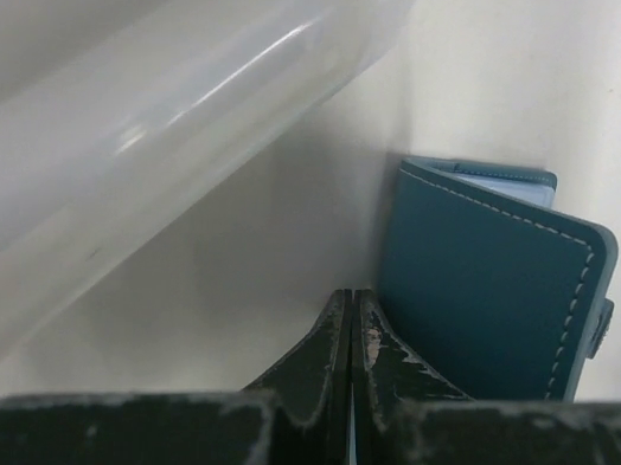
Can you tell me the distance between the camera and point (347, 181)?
5.49 inches

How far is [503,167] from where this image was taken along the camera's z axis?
0.562 feet

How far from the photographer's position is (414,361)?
0.09 metres

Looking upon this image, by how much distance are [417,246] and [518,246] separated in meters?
0.03

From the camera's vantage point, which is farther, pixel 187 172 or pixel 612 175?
pixel 612 175

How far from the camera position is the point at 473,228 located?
110 millimetres

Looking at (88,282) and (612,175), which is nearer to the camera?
(88,282)

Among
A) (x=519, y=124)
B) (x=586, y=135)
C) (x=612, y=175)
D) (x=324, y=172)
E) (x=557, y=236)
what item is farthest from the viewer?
(x=612, y=175)

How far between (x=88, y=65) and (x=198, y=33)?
0.89 inches

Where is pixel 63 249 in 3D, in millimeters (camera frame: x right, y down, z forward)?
(-49, 3, 106)

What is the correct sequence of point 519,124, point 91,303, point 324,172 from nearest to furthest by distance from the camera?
point 91,303, point 324,172, point 519,124

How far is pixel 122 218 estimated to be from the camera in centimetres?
11.0

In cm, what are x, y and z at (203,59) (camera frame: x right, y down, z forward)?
(-2.2, -3.6, 11.0)

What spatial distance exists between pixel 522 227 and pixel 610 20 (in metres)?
0.14

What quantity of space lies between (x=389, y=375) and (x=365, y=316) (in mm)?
32

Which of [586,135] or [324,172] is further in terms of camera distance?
[586,135]

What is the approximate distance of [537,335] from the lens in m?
0.09

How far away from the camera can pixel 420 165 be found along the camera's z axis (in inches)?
5.27

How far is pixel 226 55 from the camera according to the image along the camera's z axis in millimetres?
112

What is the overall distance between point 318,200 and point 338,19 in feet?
0.15

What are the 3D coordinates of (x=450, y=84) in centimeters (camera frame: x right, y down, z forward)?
(4.2, -4.4, 15.0)

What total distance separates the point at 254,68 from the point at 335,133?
0.03 meters

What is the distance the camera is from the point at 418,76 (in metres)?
0.14
